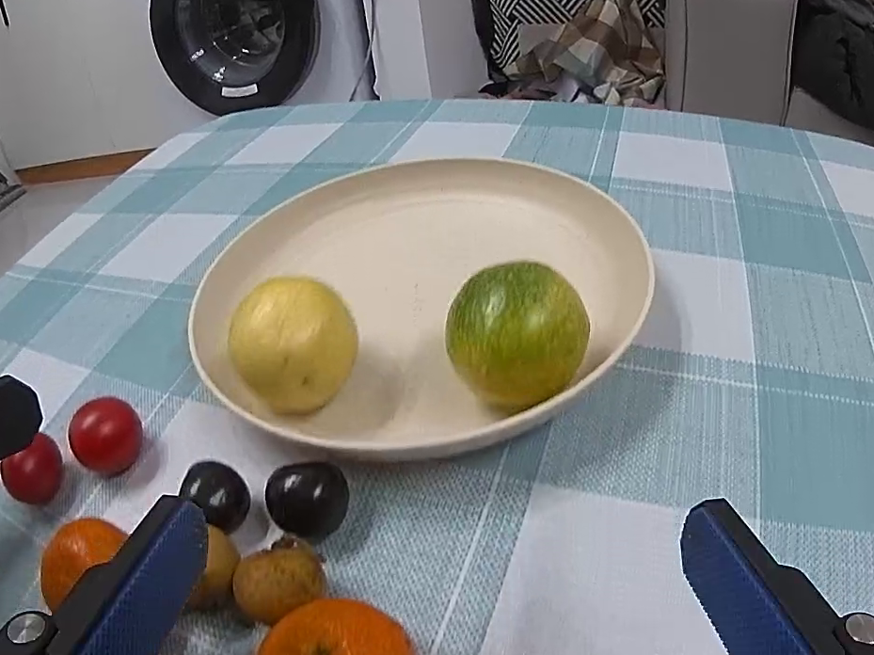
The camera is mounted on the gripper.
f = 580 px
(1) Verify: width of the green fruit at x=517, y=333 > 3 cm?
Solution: Yes
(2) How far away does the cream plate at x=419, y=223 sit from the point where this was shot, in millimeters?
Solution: The cream plate at x=419, y=223 is at a depth of 298 mm.
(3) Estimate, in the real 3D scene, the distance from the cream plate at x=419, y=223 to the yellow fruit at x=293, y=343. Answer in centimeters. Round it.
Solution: The vector from the cream plate at x=419, y=223 to the yellow fruit at x=293, y=343 has a length of 14 cm.
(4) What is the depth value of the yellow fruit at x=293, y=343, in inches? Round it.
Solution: The yellow fruit at x=293, y=343 sits 7 in from the camera.
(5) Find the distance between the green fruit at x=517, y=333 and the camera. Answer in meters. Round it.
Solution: The green fruit at x=517, y=333 sits 0.18 m from the camera.
